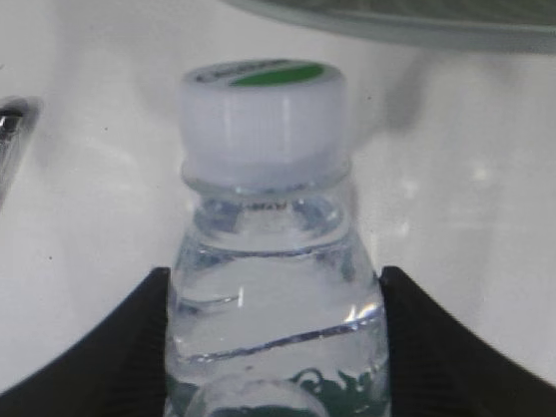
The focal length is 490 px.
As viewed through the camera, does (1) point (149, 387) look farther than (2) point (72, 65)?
No

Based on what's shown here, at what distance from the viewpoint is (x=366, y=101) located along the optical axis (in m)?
0.173

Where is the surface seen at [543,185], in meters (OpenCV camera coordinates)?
(0.095, -0.009, 0.177)

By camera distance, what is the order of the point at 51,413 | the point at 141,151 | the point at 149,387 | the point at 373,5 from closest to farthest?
1. the point at 51,413
2. the point at 149,387
3. the point at 373,5
4. the point at 141,151

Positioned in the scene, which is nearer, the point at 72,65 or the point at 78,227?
the point at 72,65

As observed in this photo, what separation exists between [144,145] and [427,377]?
139 millimetres

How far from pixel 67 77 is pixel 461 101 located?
14.4 cm

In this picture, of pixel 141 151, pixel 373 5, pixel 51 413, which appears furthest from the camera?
pixel 141 151

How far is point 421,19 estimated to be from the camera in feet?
0.530

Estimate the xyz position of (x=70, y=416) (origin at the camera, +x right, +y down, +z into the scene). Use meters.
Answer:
(-0.027, 0.026, 0.065)

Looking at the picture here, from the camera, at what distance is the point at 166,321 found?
10.3 cm

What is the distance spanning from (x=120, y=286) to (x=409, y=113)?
0.137m

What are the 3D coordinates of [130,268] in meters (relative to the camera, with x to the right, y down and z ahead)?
(-0.062, 0.025, 0.208)

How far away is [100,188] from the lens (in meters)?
0.196

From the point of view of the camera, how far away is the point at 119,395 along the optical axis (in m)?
0.076

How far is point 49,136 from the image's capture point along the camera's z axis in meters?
0.191

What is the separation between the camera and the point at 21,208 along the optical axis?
0.667ft

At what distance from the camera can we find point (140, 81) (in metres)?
0.179

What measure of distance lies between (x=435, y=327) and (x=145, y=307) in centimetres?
5.4

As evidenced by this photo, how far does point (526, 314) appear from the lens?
0.639 ft

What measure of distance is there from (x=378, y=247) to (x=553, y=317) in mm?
72

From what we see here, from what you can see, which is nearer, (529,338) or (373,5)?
(373,5)

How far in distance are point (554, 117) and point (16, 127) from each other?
196mm
